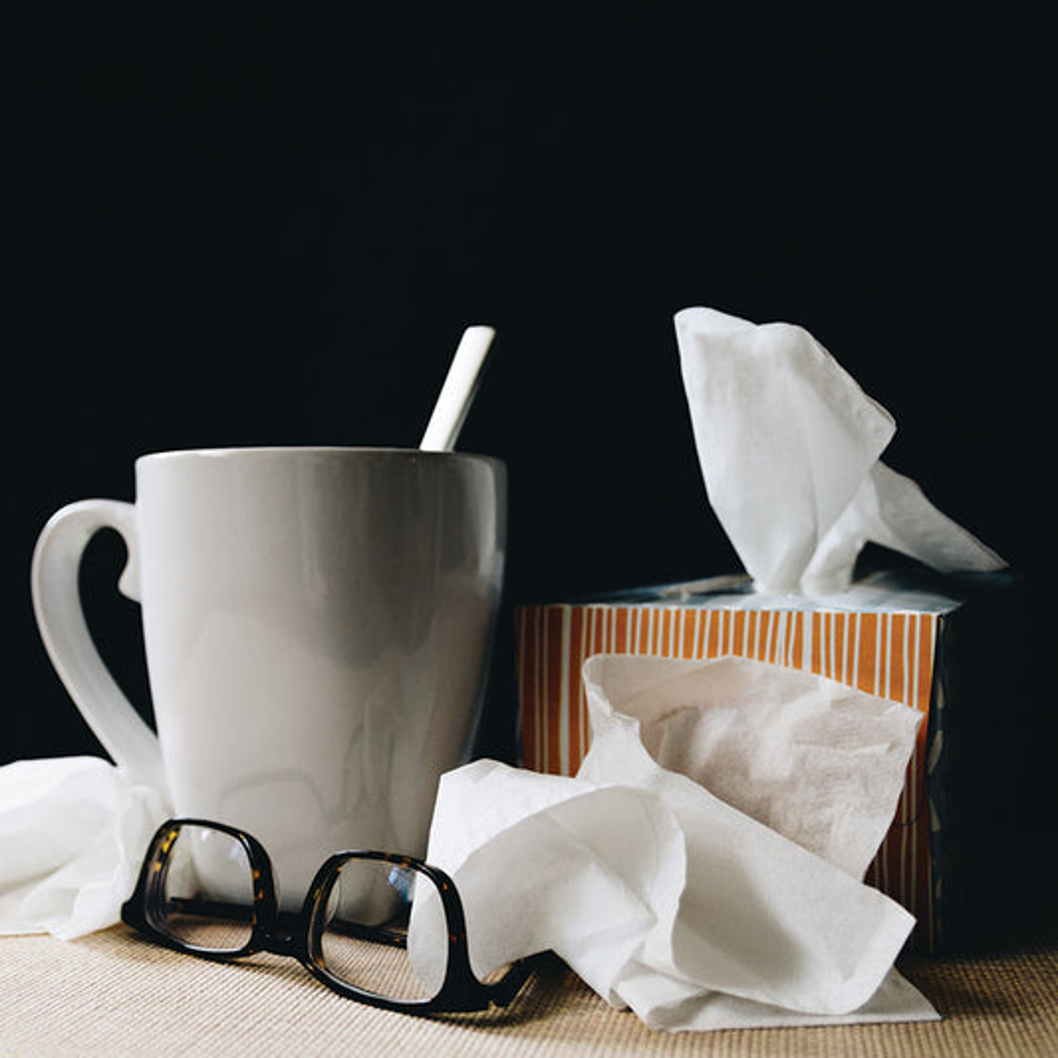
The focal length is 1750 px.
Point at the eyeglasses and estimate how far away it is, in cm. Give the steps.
Location: (332, 927)
Opposite edges: (141, 872), (527, 975)
Size in pixels = sqrt((527 - 141)^2 + (975 - 872)^2) = 400 px
True size ≈ 11.3 cm
Distance from the camera = focal length * true size / size in pixels = 1750 * 11.3 / 400 = 49.4 cm
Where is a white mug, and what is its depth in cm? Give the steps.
Location: (294, 636)
Opposite edges: (44, 640), (493, 628)
Size in pixels = sqrt((493 - 44)^2 + (640 - 628)^2) = 449 px
True size ≈ 13.0 cm
Distance from the camera = focal length * true size / size in pixels = 1750 * 13.0 / 449 = 50.7 cm
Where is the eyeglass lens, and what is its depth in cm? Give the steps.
Location: (384, 929)
Opposite edges: (348, 860), (421, 999)
Size in pixels = sqrt((421 - 348)^2 + (999 - 860)^2) = 157 px
True size ≈ 4.4 cm
Distance from the camera = focal length * true size / size in pixels = 1750 * 4.4 / 157 = 49.0 cm
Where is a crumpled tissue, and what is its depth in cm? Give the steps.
Location: (699, 850)
Opposite edges: (429, 842), (874, 850)
Size in pixels = sqrt((874 - 429)^2 + (850 - 842)^2) = 445 px
True size ≈ 11.8 cm
Distance from the camera = focal length * true size / size in pixels = 1750 * 11.8 / 445 = 46.4 cm
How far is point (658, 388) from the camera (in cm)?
64.9
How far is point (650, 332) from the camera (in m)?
0.65
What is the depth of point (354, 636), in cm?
50.2
